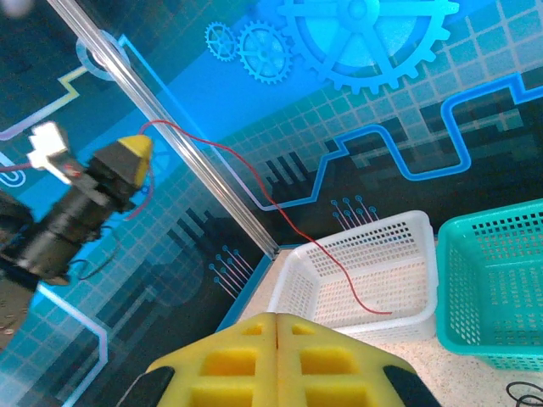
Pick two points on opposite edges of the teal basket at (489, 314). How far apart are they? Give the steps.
Real size ≈ 24.5 cm
Edges: (489, 210), (489, 364)
Apparent size = 364 − 210 = 154 px
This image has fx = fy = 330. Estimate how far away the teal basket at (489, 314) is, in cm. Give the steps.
Distance = focal length × real size / apparent size = 330 × 24.5 / 154 = 52.5 cm
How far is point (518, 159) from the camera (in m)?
0.56
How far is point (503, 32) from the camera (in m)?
0.45
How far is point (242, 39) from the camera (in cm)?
66.1
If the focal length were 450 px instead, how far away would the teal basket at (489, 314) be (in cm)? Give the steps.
Distance = focal length × real size / apparent size = 450 × 24.5 / 154 = 71.6 cm
